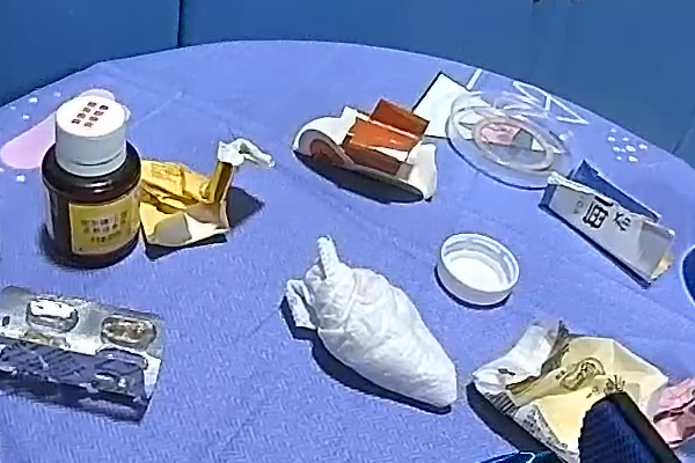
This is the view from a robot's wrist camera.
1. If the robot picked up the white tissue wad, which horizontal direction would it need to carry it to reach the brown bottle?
left
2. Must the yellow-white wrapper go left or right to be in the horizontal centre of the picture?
left
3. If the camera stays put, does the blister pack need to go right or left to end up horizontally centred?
right
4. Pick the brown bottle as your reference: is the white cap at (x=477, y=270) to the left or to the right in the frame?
right
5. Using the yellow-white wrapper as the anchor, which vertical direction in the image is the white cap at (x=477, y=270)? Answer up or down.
up
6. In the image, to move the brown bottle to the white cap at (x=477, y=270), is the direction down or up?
down
